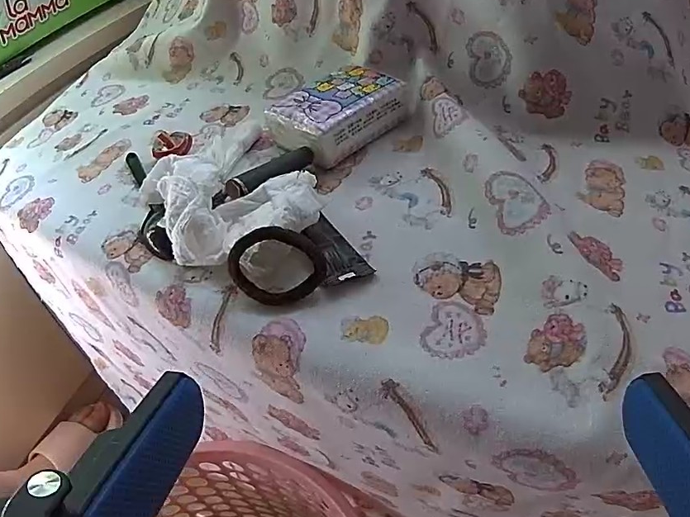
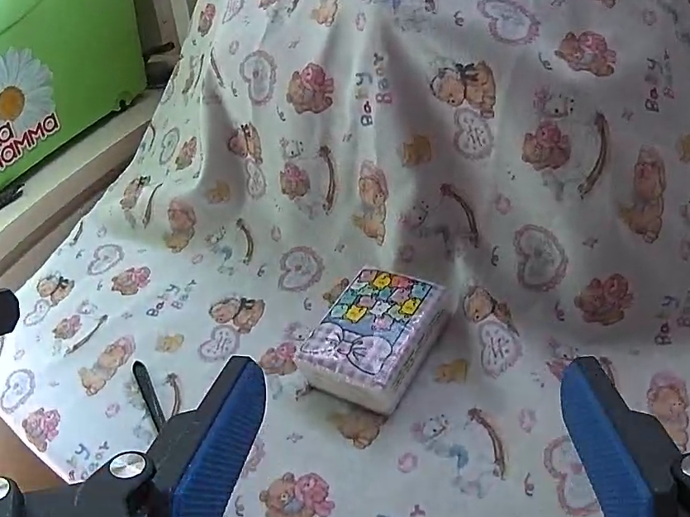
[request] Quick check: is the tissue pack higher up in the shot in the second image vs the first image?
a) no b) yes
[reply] a) no
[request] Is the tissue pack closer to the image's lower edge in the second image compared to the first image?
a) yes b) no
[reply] a) yes
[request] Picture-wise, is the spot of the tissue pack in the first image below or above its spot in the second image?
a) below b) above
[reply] b) above
